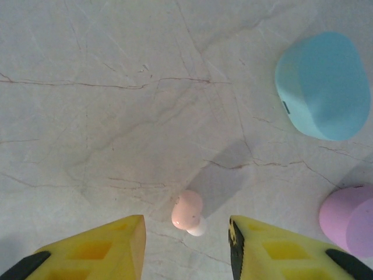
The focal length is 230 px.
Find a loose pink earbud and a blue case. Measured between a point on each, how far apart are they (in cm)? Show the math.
Loose pink earbud: pixel (187, 210), depth ~ 12.2 cm
Blue case: pixel (323, 84), depth ~ 11.7 cm
Offset across the image ~ 9.6 cm
Depth offset = 12.2 - 11.7 = 0.5 cm
Distance = sqrt(offset across the image**2 + depth offset**2) = sqrt(9.6**2 + 0.5**2) = 9.6 cm
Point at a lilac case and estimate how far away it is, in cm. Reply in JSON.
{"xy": [346, 218], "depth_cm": 13.8}
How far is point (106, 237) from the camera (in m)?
0.07
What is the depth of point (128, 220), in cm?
8.4
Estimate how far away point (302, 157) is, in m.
0.15
